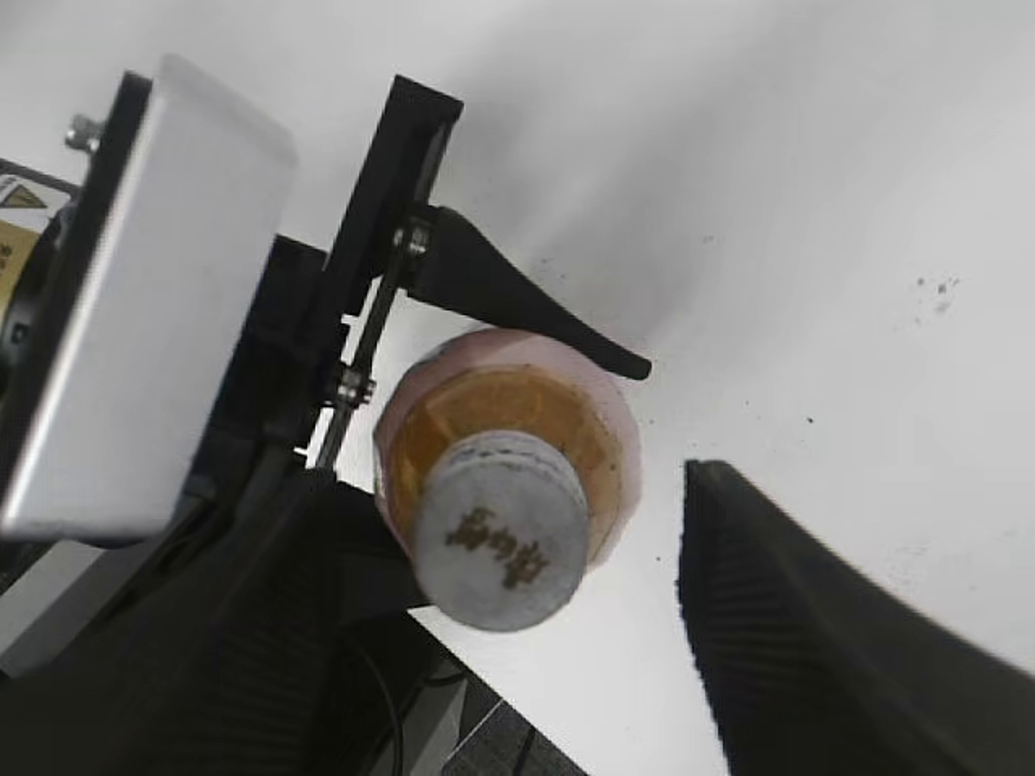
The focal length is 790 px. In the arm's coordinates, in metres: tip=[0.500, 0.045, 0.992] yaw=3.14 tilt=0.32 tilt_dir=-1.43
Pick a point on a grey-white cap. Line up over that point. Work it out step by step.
Grey-white cap: pixel (502, 521)
Going straight down, the gripper lands at: (515, 506)
Error right in the picture ≈ -0.002 m
Error up in the picture ≈ -0.002 m
Picture right, in the arm's axes = (cos(yaw), sin(yaw)) = (cos(3.14), sin(3.14)) = (-1.000, 0.002)
Picture up, in the arm's axes = (-sin(yaw), cos(yaw)) = (-0.002, -1.000)
Move = error right * picture right + error up * picture up = -0.002 * (-1.000, 0.002) + (-0.002) * (-0.002, -1.000) = (0.002, 0.002) m
Target = tip + move = (0.500, 0.045) + (0.002, 0.002) = (0.502, 0.047) m
Length of the move = sqrt(0.002^2 + 0.002^2) = 0.003 m
Lined up to begin with (within 0.02 m)? 0.003 < 0.02, so yes
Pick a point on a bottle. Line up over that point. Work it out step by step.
Bottle: pixel (508, 437)
Going straight down, the gripper lands at: (515, 506)
Error right in the picture ≈ -0.001 m
Error up in the picture ≈ 0.009 m
Picture right, in the arm's axes = (cos(yaw), sin(yaw)) = (cos(3.14), sin(3.14)) = (-1.000, 0.002)
Picture up, in the arm's axes = (-sin(yaw), cos(yaw)) = (-0.002, -1.000)
Move = error right * picture right + error up * picture up = -0.001 * (-1.000, 0.002) + 0.009 * (-0.002, -1.000) = (0.001, -0.009) m
Target = tip + move = (0.500, 0.045) + (0.001, -0.009) = (0.501, 0.036) m
Length of the move = sqrt(0.001^2 + (-0.009)^2) = 0.009 m
Lined up to begin with (within 0.02 m)? 0.009 < 0.02, so yes
